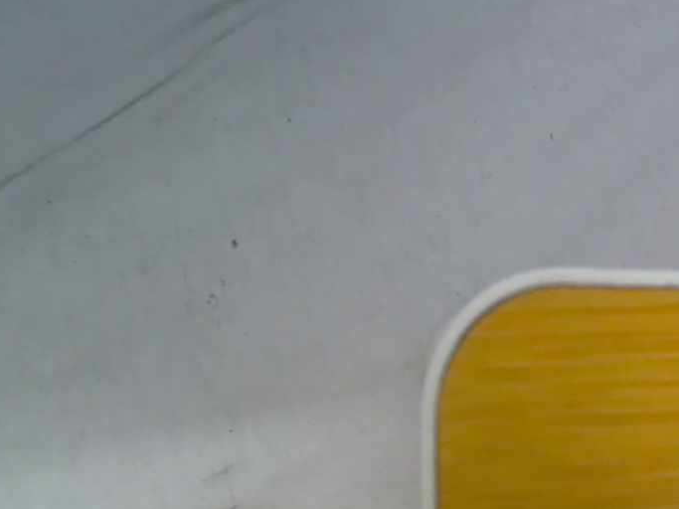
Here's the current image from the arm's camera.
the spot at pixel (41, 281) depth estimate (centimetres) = 16
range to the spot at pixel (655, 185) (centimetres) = 15
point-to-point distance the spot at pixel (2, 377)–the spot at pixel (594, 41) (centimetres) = 14
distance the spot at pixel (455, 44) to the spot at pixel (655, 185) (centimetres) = 5
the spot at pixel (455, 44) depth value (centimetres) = 16
